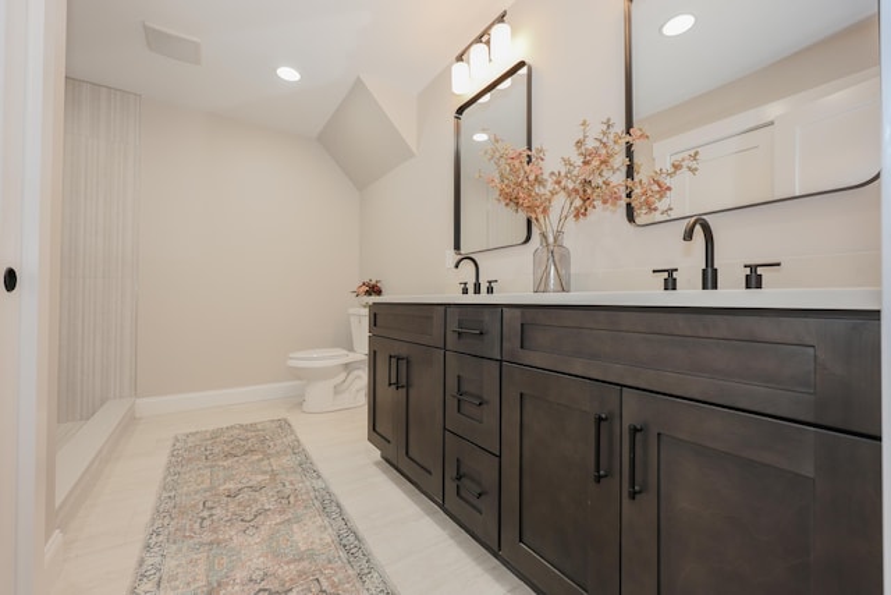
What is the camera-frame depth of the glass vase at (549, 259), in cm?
140.3
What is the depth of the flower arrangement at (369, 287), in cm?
324.8
